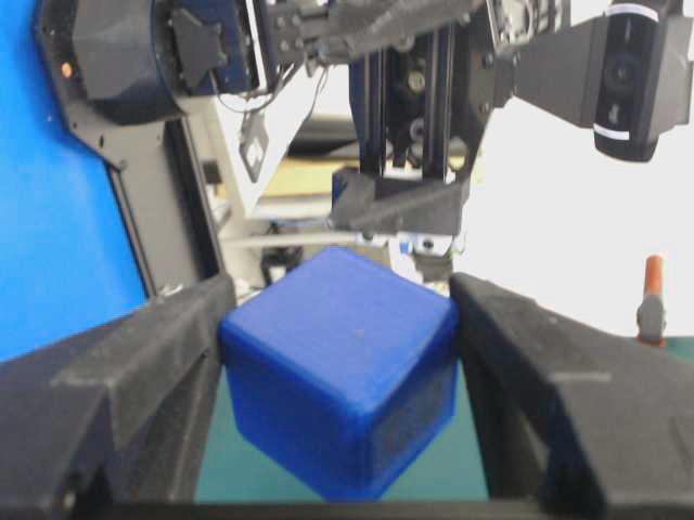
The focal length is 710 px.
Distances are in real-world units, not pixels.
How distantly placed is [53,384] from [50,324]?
1.684 ft

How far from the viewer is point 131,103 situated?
598 mm

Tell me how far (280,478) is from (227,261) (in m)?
1.334

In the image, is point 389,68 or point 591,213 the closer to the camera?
point 389,68

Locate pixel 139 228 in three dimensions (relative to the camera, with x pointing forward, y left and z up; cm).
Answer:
(67.8, 19.5, 4.0)

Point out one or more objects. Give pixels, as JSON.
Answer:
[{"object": "blue block", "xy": [338, 374]}]

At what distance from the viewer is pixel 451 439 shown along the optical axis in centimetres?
64.4

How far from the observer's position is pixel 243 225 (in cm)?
207.0

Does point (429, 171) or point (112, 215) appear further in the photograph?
point (112, 215)

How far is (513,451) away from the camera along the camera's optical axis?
0.394ft

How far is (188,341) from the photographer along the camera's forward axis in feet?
0.428

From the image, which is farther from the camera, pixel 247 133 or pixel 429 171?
pixel 247 133

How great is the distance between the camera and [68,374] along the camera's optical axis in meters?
0.094

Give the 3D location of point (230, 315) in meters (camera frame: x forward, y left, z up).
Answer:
(0.147, 0.023, -0.010)

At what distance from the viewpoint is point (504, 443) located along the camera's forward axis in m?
0.122

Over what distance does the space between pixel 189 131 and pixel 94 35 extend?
0.207m

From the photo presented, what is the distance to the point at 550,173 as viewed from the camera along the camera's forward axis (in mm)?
2081

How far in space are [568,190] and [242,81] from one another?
5.489 ft
